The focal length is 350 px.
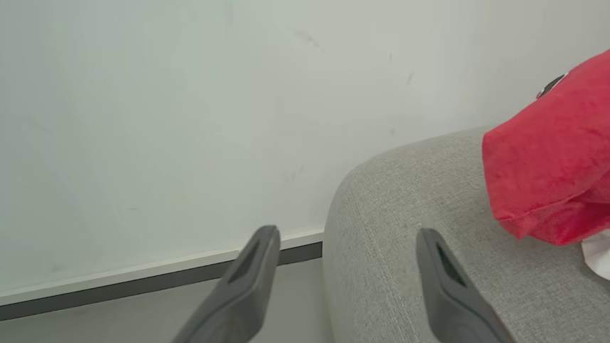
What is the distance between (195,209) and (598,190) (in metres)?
0.617

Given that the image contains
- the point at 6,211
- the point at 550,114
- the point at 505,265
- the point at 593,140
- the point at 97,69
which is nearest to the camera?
the point at 593,140

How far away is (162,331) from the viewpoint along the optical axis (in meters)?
0.627

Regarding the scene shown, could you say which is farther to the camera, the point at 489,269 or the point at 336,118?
the point at 336,118

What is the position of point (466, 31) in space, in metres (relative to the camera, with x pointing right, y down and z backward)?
(0.255, -0.224, -0.556)

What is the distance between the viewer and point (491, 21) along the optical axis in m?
0.553

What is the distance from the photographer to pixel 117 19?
0.525 metres

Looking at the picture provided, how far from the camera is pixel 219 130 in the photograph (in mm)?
601

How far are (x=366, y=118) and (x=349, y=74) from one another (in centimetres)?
7.7

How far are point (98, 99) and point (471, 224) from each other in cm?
55.5

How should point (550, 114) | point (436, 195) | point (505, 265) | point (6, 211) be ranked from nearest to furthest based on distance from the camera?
1. point (550, 114)
2. point (505, 265)
3. point (436, 195)
4. point (6, 211)

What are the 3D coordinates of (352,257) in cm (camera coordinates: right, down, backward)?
(3.8, 7.1, -28.2)

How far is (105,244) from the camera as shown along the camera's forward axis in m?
0.676

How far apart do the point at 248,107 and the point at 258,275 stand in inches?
20.52

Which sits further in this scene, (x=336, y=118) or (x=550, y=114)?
(x=336, y=118)

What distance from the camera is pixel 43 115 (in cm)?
57.1

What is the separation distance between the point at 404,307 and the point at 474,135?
21.7cm

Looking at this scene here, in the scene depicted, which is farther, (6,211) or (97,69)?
(6,211)

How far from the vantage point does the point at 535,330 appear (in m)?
0.152

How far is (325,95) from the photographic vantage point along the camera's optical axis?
0.588 metres

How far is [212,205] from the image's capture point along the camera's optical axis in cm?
65.9

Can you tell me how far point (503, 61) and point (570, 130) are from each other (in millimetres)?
508

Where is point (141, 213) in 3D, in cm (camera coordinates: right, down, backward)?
(-28.9, 7.7, -65.6)
